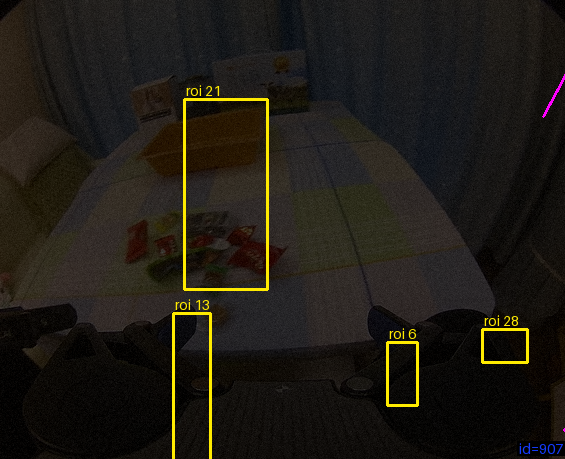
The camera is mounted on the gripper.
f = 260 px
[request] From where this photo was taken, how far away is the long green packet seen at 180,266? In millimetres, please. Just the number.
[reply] 321
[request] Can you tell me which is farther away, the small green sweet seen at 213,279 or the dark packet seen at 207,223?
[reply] dark packet
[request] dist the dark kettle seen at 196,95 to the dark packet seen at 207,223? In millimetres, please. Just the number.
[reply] 564
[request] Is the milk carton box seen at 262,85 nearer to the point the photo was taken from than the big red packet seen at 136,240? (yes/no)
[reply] no
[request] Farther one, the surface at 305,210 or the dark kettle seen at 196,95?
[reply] dark kettle seen at 196,95
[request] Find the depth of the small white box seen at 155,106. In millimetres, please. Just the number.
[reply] 681
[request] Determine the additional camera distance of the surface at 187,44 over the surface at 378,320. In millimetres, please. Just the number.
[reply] 691
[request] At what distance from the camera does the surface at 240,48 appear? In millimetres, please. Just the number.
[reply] 842
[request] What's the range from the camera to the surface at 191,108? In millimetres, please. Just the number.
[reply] 728
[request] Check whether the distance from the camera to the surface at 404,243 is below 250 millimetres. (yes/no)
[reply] no
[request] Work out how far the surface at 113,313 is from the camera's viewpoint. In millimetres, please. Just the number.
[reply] 295
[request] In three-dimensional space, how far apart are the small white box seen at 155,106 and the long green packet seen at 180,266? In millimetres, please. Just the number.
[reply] 644
